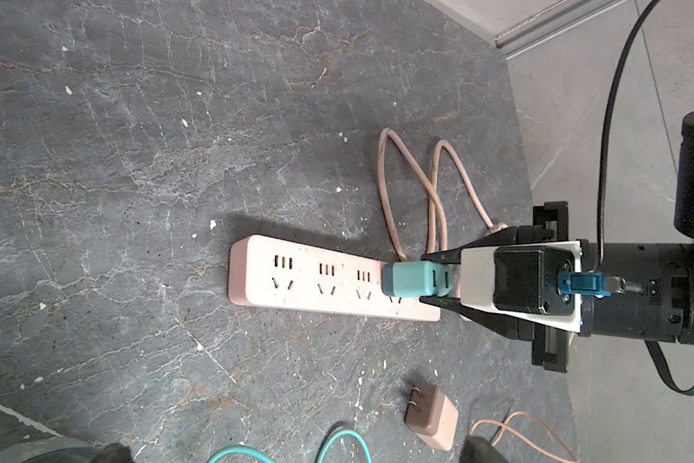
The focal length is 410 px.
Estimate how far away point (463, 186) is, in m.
0.532
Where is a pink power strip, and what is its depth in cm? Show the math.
Location: (286, 275)
Edges: (332, 312), (338, 252)
Size in the image = √((338 − 332)² + (312 − 252)²) = 60 px
Physical size ≈ 4.4 cm
Depth = focal length × physical size / size in the image = 410 × 4.4 / 60 = 30.1 cm
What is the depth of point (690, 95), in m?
0.587
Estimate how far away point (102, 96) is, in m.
0.249
